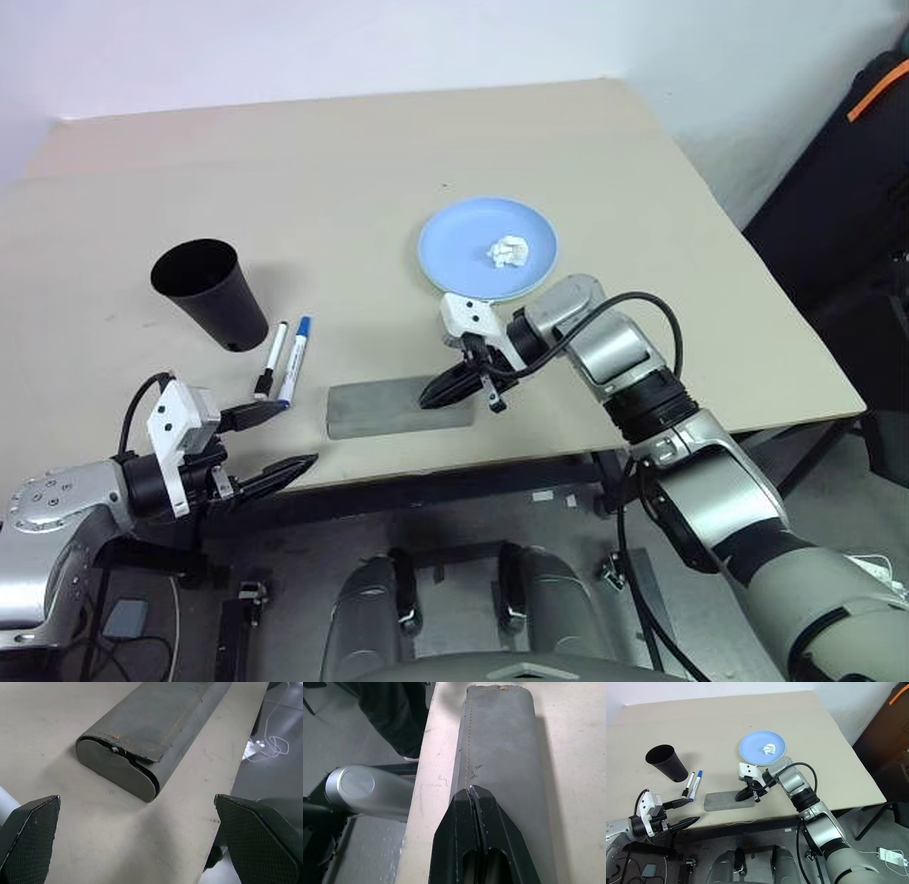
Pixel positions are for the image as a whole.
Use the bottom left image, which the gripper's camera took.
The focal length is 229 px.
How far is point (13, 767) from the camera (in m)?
0.124
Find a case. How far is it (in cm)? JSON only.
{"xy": [159, 731], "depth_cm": 12.8}
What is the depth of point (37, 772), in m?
0.125
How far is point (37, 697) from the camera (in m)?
0.161
